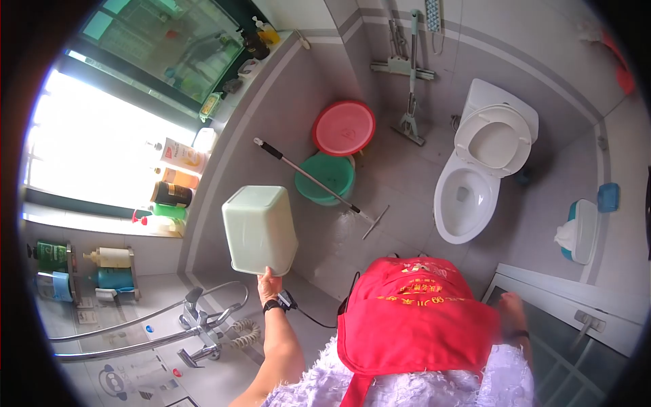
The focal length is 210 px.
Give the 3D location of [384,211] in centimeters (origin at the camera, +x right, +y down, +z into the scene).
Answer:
(27.6, -1.1, 140.1)

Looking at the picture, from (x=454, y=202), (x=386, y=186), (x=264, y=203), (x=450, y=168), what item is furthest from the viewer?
(x=386, y=186)

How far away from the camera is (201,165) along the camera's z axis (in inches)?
27.38

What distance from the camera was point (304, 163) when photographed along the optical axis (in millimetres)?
1303

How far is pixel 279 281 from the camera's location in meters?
0.625

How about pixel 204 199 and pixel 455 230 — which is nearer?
pixel 204 199

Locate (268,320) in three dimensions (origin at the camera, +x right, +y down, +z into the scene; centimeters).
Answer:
(-19.8, 28.6, 47.7)

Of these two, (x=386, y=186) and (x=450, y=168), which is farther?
(x=386, y=186)

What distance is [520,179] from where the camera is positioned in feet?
3.414

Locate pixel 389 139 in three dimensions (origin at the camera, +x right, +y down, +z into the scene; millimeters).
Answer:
(333, -532, 1441)

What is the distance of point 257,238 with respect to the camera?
22.47 inches

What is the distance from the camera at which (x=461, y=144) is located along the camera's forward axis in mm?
846

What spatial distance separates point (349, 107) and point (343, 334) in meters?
1.371

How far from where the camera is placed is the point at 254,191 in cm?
60.3

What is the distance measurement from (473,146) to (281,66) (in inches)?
37.39

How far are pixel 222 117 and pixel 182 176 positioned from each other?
28.7 centimetres

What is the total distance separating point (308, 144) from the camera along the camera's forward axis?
3.904 feet

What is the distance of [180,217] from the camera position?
0.691 metres

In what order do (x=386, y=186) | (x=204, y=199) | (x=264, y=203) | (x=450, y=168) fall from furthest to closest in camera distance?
(x=386, y=186) > (x=450, y=168) > (x=204, y=199) > (x=264, y=203)

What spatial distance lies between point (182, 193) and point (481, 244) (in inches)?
68.00

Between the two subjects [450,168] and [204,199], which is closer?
[204,199]

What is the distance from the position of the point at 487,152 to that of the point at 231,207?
1.032 metres

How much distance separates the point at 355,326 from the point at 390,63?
3.799 feet
